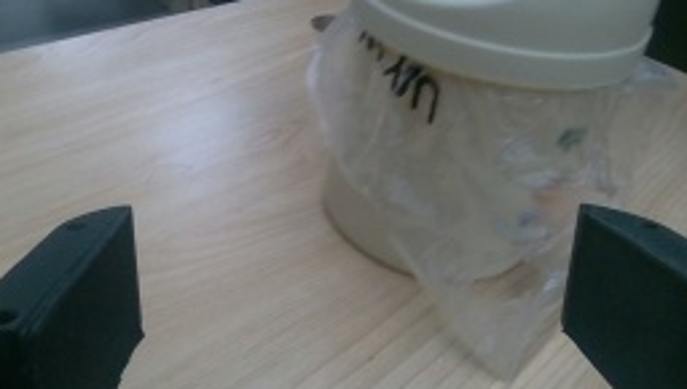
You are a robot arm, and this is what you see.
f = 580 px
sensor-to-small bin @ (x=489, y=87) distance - 24 cm
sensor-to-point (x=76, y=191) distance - 32 cm
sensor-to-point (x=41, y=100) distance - 38 cm
